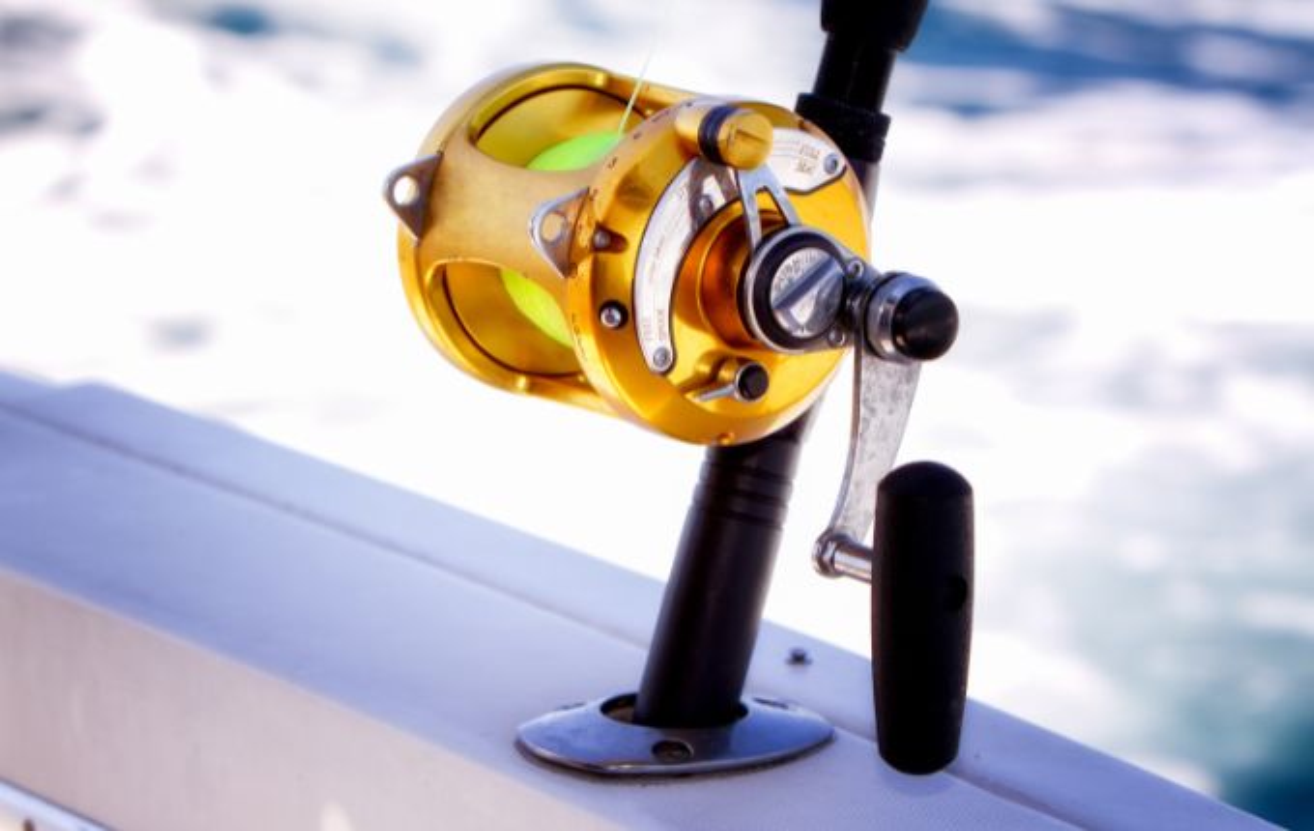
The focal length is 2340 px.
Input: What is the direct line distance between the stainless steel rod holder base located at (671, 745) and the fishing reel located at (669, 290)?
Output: 15.5 cm.
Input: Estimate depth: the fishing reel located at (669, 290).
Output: 67.2 cm.
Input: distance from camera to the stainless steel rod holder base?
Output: 73.9 cm.
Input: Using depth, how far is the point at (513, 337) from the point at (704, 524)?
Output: 8.8 cm.
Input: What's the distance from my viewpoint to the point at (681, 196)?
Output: 66.8 cm.
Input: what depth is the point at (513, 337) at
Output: 75.9 cm.
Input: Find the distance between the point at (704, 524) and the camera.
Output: 74.1 cm.
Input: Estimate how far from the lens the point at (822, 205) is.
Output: 70.5 cm.
